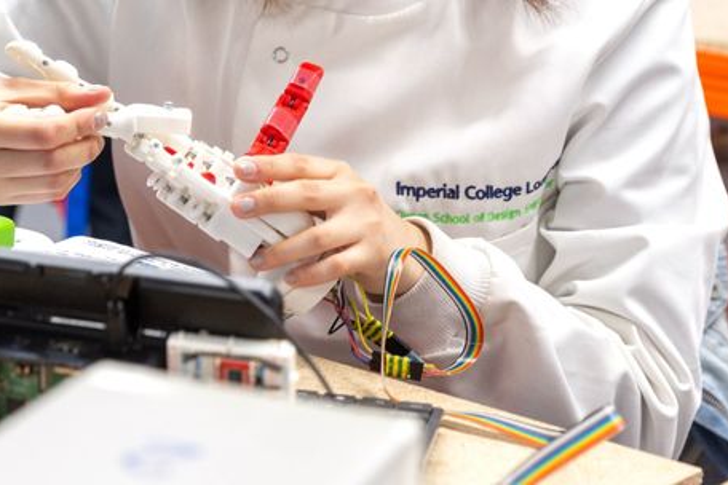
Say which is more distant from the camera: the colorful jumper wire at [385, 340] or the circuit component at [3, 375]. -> colorful jumper wire
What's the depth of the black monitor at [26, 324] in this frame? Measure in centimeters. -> 124.6
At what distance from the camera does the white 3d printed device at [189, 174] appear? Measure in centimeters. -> 144.5
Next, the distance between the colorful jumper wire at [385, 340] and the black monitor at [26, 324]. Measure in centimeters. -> 29.9
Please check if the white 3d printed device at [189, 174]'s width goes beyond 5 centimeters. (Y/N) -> Y
